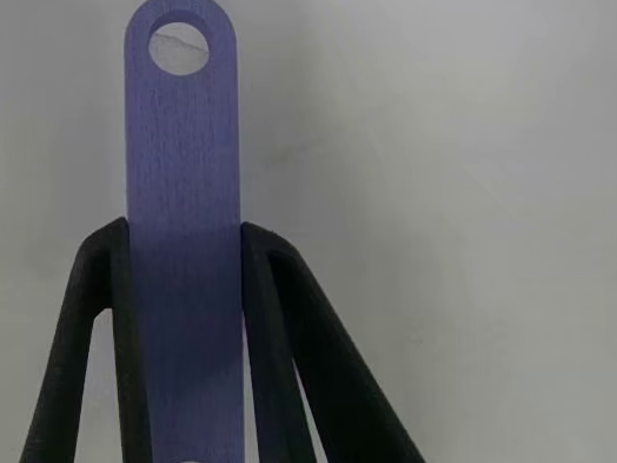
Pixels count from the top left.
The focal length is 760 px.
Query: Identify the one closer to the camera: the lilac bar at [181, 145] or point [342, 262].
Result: the lilac bar at [181, 145]
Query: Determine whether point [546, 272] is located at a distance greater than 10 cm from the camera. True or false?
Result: true
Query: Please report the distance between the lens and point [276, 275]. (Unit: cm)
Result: about 11.7 cm
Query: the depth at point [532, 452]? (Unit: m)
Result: about 0.158 m
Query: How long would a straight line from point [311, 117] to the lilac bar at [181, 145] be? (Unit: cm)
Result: about 4.1 cm
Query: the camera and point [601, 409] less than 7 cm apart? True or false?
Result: false
